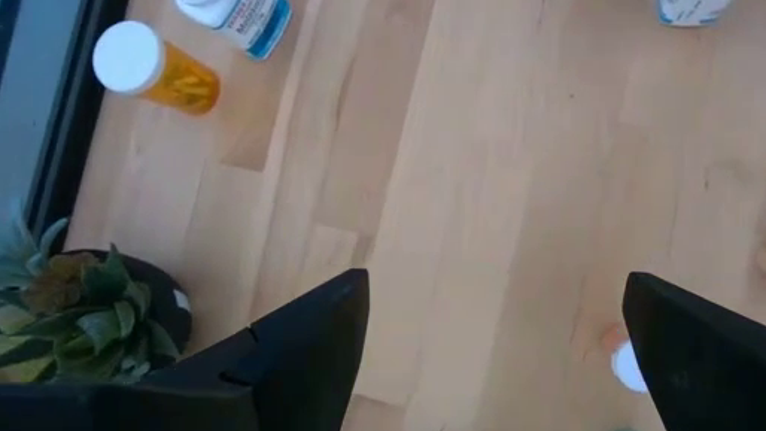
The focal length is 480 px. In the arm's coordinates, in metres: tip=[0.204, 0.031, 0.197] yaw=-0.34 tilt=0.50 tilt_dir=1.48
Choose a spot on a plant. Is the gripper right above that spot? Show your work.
Plant: pixel (63, 299)
Spot straight below the gripper: (514, 285)
Offset right in the picture ≈ -0.239 m
Offset up in the picture ≈ -0.007 m
Picture right, in the arm's axes = (cos(yaw), sin(yaw)) = (cos(-0.34), sin(-0.34)) = (0.943, -0.333)
Picture up, in the arm's axes = (-sin(yaw), cos(yaw)) = (0.333, 0.943)
Move = offset right × picture right + offset up × picture up = -0.239 × (0.943, -0.333) + (-0.007) × (0.333, 0.943) = (-0.228, 0.073) m
Target = tip + move = (0.204, 0.031) + (-0.228, 0.073) = (-0.024, 0.104) m
Length of the move = √((-0.228)² + 0.073²) = 0.239 m
Lined up (within 0.02 m)? 0.239 ≥ 0.02, so no
